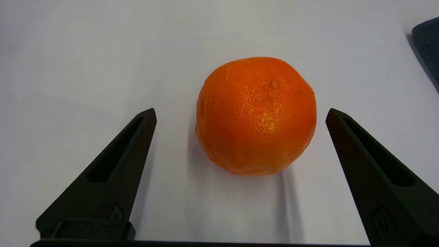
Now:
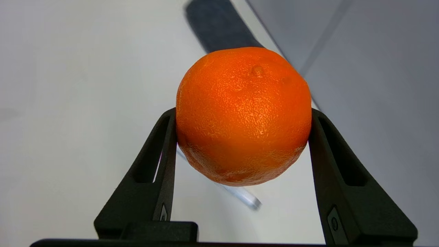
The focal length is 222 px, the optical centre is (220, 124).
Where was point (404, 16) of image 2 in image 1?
out of view
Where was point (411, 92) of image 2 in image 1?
out of view
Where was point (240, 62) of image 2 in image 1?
moved
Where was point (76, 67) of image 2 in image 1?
[228, 59]
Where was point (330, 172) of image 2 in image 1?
on the gripper
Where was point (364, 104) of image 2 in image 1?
out of view
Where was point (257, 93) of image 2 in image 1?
moved
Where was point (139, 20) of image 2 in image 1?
[327, 14]
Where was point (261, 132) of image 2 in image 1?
moved
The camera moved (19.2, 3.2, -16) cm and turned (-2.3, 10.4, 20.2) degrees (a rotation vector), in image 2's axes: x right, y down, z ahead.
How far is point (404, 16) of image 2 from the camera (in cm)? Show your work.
Match in image 1: out of view, so can't triangulate
Depth by eye: about 23.0 cm
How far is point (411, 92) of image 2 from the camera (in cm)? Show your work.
Match in image 1: out of view, so can't triangulate
Depth by eye: about 24.2 cm
